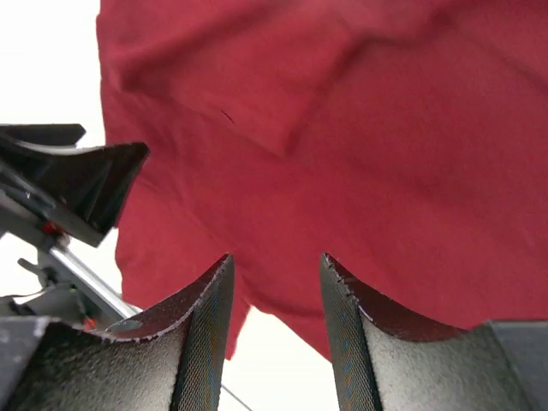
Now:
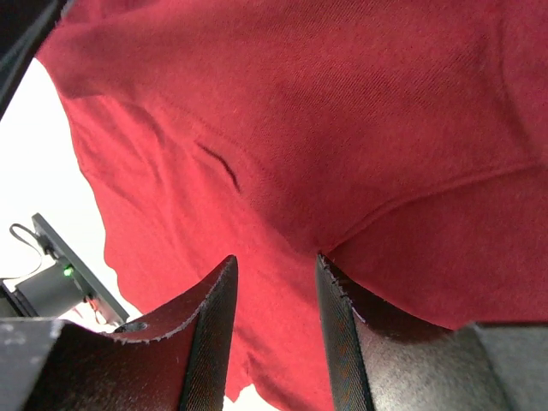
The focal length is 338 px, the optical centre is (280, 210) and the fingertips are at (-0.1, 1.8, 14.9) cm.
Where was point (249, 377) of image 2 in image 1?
[252, 304]
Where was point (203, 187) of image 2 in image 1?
[217, 145]
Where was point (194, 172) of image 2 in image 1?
[209, 133]
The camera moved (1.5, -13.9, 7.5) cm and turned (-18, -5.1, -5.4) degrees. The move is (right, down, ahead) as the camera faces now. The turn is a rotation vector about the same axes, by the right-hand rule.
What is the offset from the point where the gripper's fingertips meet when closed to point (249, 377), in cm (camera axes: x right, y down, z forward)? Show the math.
In image 1: (252, 304)
Lens distortion: small
With the camera's turn undone = (252, 304) rotated by (18, 5.1, 5.4) degrees = (279, 194)
Disparity in y = 194 − 377 = -183 px
Pixels from centre = 194 − 210 = -16 px
Depth = (focal length × move down − pixels from centre × move ahead) / disparity = (338 × (-13.9) − (-16) × 7.5) / (-183) = (-4698.2 − (-120)) / (-183) = -4578.2 / (-183) = 25.0 cm
Right of the camera = (x − centre x) × depth / focal length = (249 − 280) × 25.0 / 338 = -2.3 cm
Down from the camera = (y − centre y) × depth / focal length = (377 − 210) × 25.0 / 338 = 12.4 cm
From the fingertips = (right, down, depth) − fingertips = (-2.3, 12.4, 25.0) − (-0.1, 1.8, 14.9) = (-2.2, 10.6, 10.1) cm
Between the fingers? no
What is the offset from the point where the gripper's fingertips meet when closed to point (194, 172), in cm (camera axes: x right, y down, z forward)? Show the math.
In image 1: (209, 133)
Lens distortion: small
With the camera's turn undone = (209, 133) rotated by (18, 5.1, 5.4) degrees = (246, 4)
Disparity in y = 4 − 172 = -168 px
Pixels from centre = 4 − 210 = -206 px
Depth = (focal length × move down − pixels from centre × move ahead) / disparity = (338 × (-13.9) − (-206) × 7.5) / (-168) = (-4698.2 − (-1545)) / (-168) = -3153.2 / (-168) = 18.8 cm
Right of the camera = (x − centre x) × depth / focal length = (194 − 280) × 18.8 / 338 = -4.8 cm
Down from the camera = (y − centre y) × depth / focal length = (172 − 210) × 18.8 / 338 = -2.1 cm
From the fingertips = (right, down, depth) − fingertips = (-4.8, -2.1, 18.8) − (-0.1, 1.8, 14.9) = (-4.7, -3.9, 3.9) cm
Between the fingers? no
